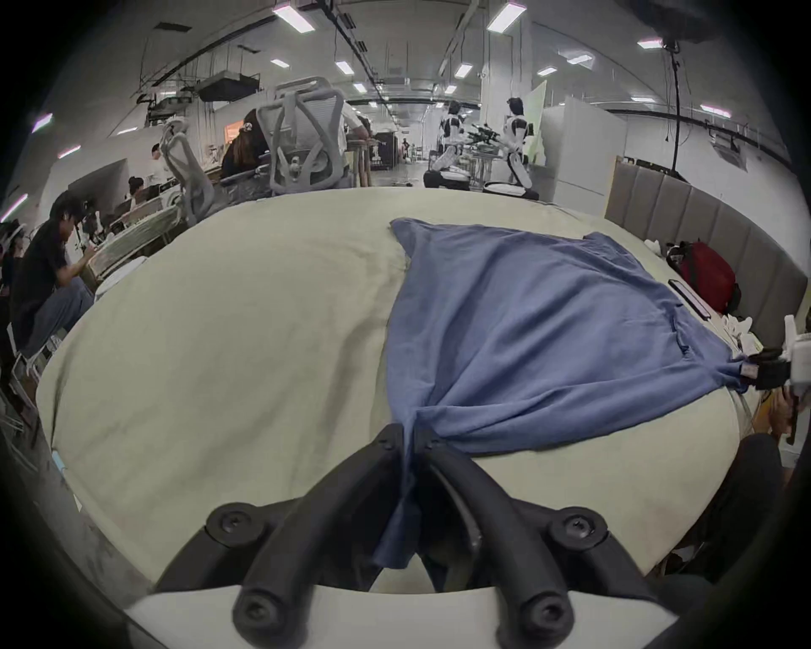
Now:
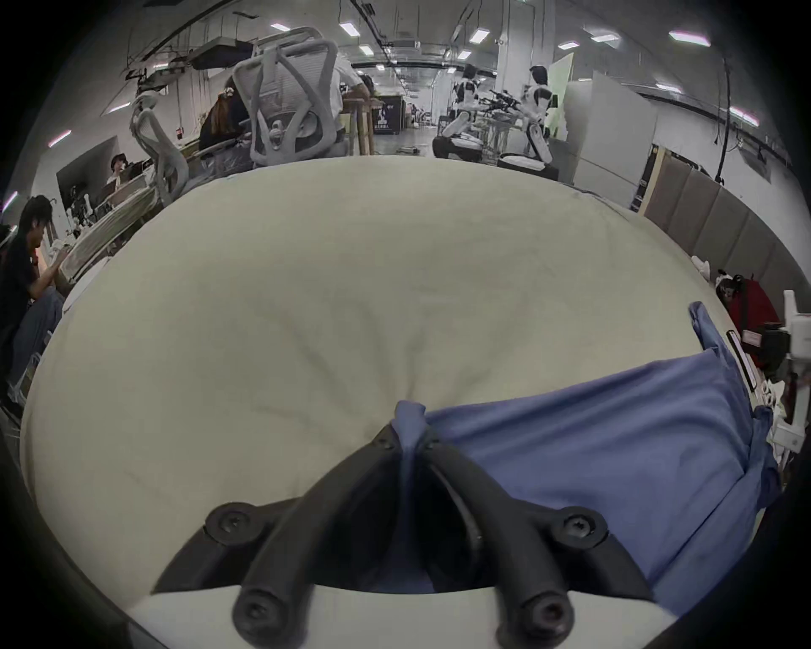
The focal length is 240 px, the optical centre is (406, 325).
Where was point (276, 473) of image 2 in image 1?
[353, 283]
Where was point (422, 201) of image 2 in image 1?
[413, 212]
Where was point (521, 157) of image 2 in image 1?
[504, 184]
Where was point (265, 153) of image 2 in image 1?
[284, 184]
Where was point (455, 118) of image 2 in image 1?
[444, 152]
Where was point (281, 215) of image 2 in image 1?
[324, 219]
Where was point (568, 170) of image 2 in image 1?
[547, 193]
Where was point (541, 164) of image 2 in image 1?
[522, 189]
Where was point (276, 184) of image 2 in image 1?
[309, 204]
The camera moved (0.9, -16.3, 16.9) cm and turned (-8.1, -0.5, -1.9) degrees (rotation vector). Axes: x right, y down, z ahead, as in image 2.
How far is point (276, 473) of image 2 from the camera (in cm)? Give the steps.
Same point in image 1: (353, 283)
Lens distortion: too large to triangulate
Estimated depth ≈ 9.5 cm
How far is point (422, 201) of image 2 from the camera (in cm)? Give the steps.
Same point in image 1: (413, 212)
Lens distortion: too large to triangulate
Estimated depth ≈ 34.0 cm
